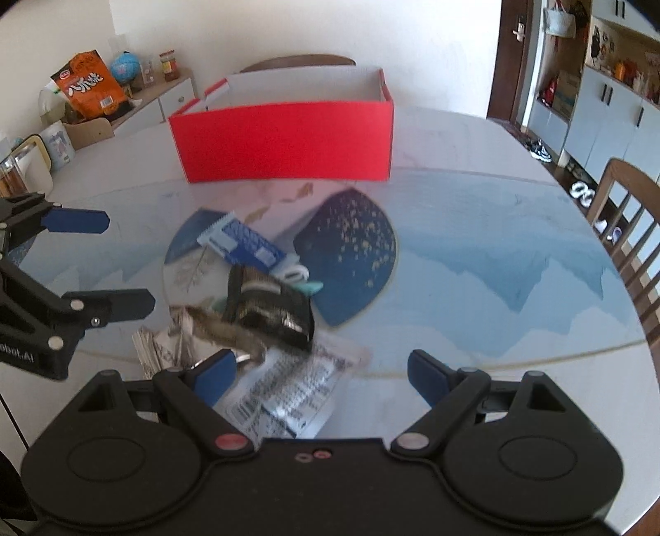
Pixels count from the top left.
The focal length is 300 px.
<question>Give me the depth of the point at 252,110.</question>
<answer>30.0 cm</answer>
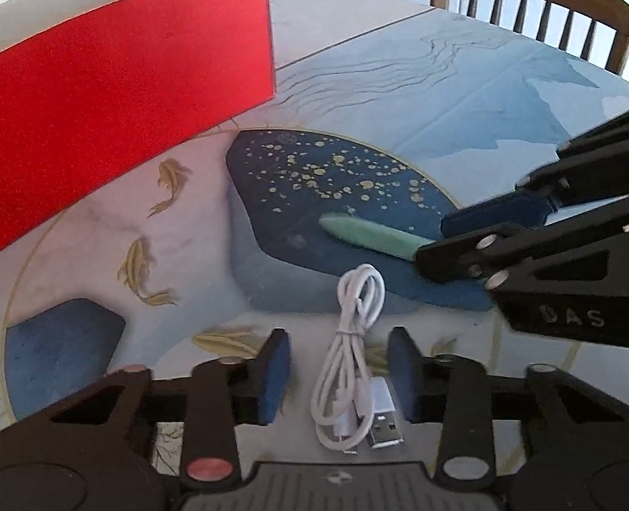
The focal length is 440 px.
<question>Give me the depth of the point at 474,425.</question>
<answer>7.0 cm</answer>
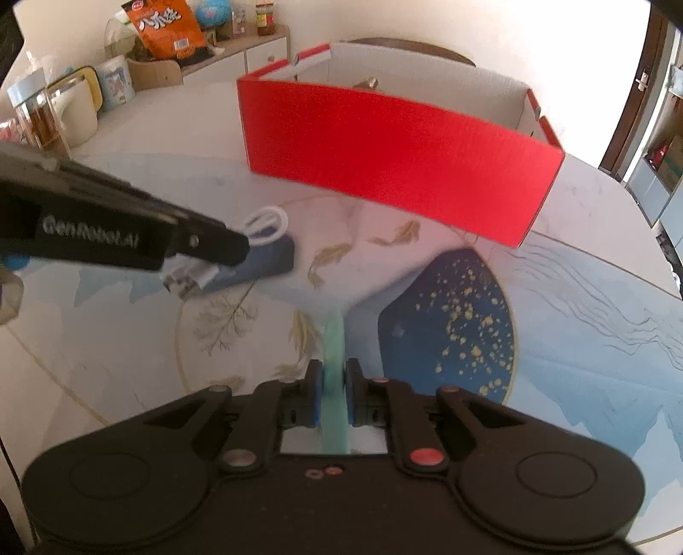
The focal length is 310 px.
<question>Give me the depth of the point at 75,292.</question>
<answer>21.6 cm</answer>
